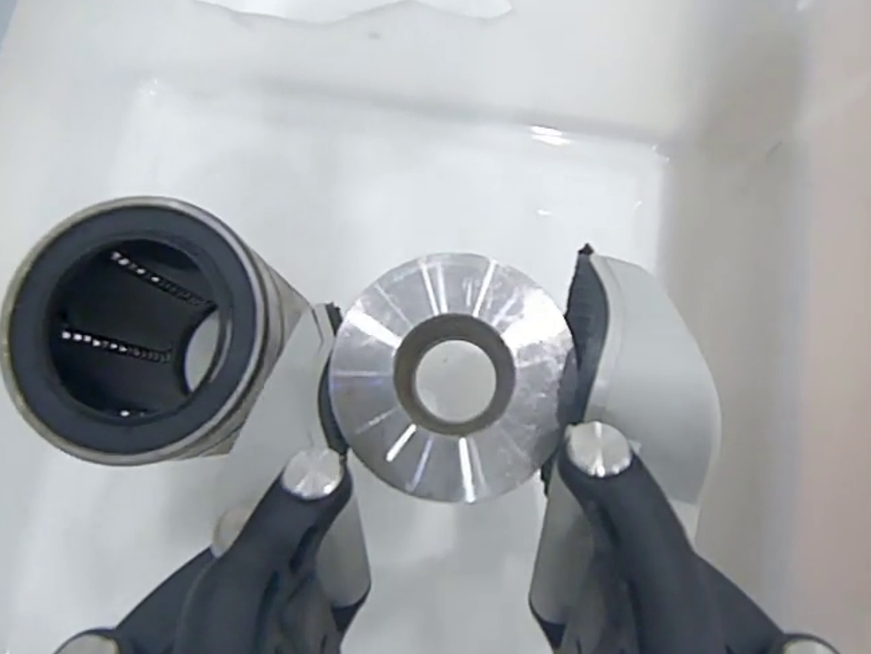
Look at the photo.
1. what depth is the silver disc at
Answer in a sentence.
The camera is separated from the silver disc by 11.0 cm.
2. Is the silver disc's width under 2 cm? (Y/N)
N.
3. How far back from the lens is the black-ringed bearing? Answer in a sentence.
Looking through the camera, the black-ringed bearing is about 14.5 cm away.
